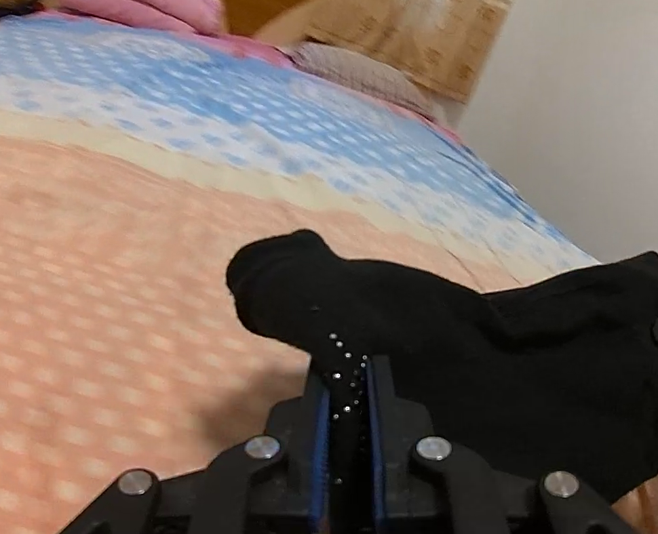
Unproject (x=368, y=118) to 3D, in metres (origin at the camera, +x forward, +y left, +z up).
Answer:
(1.086, -0.104, 0.406)

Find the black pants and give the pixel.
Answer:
(531,362)

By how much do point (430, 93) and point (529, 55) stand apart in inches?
24.43

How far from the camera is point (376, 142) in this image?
868 mm

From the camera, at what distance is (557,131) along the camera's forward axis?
1.745 m

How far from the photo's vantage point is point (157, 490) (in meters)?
0.068

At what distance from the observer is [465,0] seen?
160.5 cm

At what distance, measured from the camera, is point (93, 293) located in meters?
0.245

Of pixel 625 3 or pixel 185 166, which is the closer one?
pixel 185 166

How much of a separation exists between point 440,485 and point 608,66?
2.127 m

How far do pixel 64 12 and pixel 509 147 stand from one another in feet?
7.056

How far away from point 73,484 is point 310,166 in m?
0.508

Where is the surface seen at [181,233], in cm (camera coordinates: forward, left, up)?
(33.9, 12.6, 2.8)

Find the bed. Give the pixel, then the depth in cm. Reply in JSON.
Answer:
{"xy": [22, 274], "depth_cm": 22.8}

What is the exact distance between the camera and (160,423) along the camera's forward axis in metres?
0.183

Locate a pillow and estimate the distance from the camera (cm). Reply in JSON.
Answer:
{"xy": [355, 71], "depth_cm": 150.7}

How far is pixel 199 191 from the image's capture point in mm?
409

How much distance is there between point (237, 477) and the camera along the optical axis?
70 millimetres

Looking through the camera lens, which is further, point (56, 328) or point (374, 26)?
point (374, 26)

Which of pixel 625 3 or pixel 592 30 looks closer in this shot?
pixel 625 3
